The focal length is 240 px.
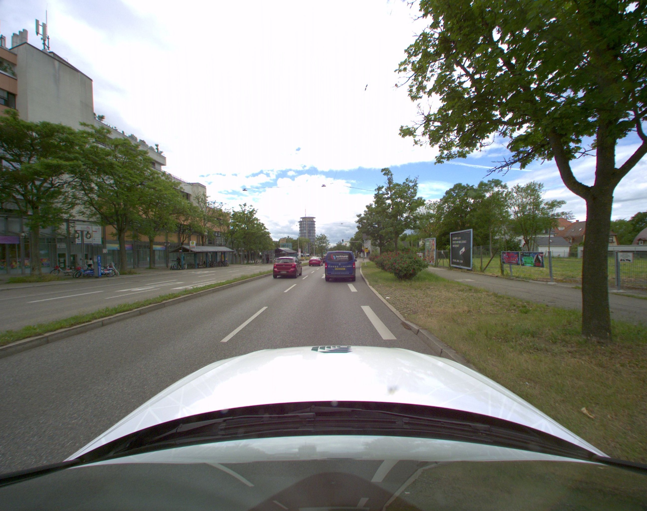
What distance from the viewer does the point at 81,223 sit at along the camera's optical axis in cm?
2694

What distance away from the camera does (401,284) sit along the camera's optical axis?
469 inches

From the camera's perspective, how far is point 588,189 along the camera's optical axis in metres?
3.74

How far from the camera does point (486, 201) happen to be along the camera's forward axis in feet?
134

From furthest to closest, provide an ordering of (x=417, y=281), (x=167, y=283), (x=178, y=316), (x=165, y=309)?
(x=167, y=283) > (x=417, y=281) > (x=165, y=309) > (x=178, y=316)

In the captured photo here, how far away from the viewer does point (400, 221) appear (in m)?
14.6

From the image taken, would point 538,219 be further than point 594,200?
Yes

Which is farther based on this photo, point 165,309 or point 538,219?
point 538,219

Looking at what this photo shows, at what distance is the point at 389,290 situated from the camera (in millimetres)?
10466

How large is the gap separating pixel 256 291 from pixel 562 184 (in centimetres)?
1009

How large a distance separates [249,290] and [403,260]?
26.0 ft

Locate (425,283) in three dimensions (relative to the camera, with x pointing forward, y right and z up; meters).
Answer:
(11.46, 4.61, -1.38)

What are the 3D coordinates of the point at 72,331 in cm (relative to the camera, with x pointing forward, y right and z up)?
(462, -489, -147)

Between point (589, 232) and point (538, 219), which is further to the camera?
point (538, 219)

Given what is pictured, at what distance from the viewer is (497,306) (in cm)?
636

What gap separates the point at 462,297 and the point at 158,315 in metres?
8.38

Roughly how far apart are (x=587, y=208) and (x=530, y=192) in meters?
51.4

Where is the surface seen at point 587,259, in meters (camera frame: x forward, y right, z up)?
(3.62, 3.88, -0.08)

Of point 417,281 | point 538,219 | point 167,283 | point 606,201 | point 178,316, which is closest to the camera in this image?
point 606,201

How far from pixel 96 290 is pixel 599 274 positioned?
19.9m

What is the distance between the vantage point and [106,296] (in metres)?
10.9

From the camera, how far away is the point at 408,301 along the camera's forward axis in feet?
25.8

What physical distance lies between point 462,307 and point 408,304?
160cm
